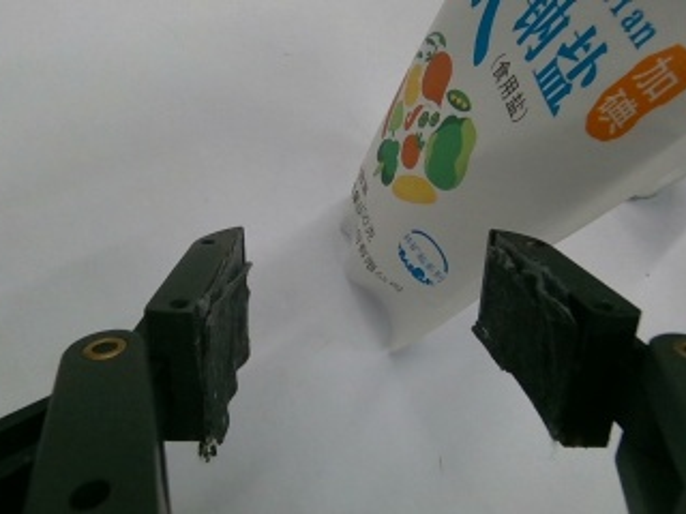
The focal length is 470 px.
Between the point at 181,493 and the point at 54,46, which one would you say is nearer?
the point at 181,493

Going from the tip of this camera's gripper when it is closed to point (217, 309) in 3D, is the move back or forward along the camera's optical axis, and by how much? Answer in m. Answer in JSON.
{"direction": "back", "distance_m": 0.033}

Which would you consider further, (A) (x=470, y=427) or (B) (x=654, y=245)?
(B) (x=654, y=245)

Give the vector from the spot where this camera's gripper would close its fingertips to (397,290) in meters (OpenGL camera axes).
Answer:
(0.014, -0.005, -0.044)

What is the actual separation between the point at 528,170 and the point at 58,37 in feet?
0.651

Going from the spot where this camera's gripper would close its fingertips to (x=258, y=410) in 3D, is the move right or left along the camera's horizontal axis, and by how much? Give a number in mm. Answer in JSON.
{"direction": "left", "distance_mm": 31}

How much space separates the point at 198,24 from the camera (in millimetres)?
222

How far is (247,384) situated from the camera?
0.146 metres

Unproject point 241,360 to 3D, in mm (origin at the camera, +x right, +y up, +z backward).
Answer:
(-21, -21, -94)

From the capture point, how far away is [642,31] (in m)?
0.082

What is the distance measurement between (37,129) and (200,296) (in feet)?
0.457

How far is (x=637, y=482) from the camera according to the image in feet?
0.218

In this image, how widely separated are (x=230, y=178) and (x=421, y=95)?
0.276 ft

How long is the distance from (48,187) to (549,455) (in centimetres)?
20.1

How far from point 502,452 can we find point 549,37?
0.426 feet

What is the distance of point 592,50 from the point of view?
0.296ft

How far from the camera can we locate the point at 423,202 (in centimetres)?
13.5

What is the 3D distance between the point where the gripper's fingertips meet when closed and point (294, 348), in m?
0.055

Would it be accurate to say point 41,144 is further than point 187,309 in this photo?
Yes

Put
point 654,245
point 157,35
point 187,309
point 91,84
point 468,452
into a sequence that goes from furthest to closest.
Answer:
1. point 654,245
2. point 157,35
3. point 91,84
4. point 468,452
5. point 187,309

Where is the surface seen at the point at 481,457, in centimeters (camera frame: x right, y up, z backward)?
(4.6, -6.7, -15.8)

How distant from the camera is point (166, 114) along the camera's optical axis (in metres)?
0.189

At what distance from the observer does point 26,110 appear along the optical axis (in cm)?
16.9

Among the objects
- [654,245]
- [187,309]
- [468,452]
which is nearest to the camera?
[187,309]

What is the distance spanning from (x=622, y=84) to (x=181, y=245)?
0.445ft

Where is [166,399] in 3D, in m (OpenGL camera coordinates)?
(-0.029, -0.023, -0.074)

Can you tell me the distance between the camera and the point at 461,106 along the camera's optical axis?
12.1 centimetres
